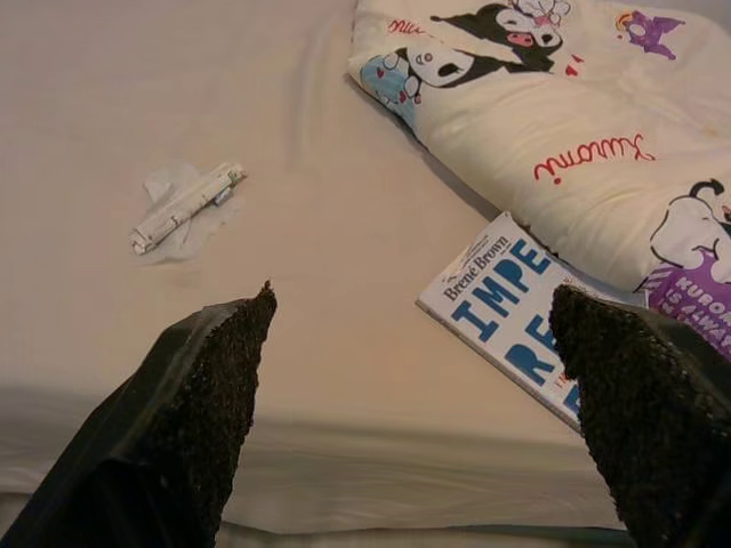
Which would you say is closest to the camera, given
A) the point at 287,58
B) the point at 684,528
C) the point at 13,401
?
the point at 684,528

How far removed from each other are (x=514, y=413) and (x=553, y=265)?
165 millimetres

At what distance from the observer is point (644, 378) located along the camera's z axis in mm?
73

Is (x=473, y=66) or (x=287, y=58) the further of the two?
(x=287, y=58)

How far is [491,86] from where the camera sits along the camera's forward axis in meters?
0.53

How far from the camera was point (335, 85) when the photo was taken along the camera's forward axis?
67.7cm

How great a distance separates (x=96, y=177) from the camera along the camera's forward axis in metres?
0.51

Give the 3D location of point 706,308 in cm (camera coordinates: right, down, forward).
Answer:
(28.8, 3.6, 38.7)

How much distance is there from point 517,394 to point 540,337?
0.06 meters

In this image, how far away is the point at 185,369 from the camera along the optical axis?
0.07m

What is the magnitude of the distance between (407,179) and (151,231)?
295 mm

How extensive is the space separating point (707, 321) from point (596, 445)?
387 millimetres

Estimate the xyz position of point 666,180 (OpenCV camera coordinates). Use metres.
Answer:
(0.301, -0.085, 0.458)

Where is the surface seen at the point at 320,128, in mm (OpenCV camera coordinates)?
(-59, -182, 610)

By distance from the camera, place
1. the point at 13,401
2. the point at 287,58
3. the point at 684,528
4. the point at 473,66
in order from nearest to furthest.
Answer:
the point at 684,528
the point at 13,401
the point at 473,66
the point at 287,58

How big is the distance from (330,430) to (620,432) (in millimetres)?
343

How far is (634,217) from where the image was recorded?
43.1 cm

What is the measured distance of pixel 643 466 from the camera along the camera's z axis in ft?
0.24

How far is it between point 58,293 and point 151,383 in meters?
0.43

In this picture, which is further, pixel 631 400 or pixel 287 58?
pixel 287 58

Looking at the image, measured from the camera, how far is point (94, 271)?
43.7 cm

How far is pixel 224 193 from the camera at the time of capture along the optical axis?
50.6 centimetres

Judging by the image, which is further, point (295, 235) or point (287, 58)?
point (287, 58)
